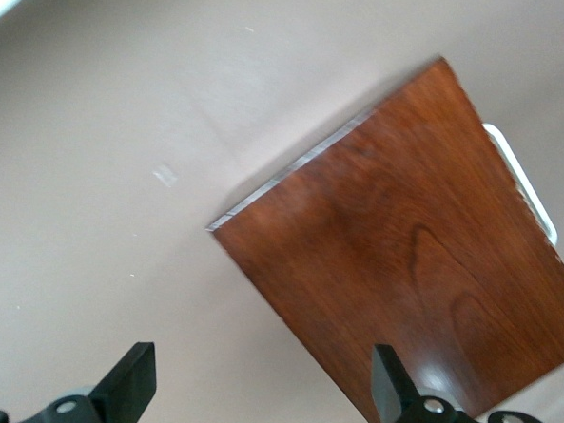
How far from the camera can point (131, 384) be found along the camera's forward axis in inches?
5.04

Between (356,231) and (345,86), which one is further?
(345,86)

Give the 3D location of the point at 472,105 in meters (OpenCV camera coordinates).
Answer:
(0.168, -0.093, 0.321)

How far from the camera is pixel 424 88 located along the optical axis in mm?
316

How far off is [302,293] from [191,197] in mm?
259

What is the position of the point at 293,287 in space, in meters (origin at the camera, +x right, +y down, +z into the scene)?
(0.011, 0.073, 0.351)

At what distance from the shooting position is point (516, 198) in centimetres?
33.9

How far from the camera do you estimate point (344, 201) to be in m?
0.335

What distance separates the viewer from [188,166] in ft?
1.736

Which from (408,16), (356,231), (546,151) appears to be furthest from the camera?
(546,151)

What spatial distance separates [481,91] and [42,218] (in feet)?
2.169

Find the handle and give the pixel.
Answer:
(523, 181)

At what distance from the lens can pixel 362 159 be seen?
0.327 m

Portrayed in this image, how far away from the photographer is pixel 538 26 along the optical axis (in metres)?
0.504

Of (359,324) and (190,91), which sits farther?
(190,91)

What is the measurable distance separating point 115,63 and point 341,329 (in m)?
0.445

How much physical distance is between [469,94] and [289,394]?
547 millimetres

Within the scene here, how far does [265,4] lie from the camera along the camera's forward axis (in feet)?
1.601
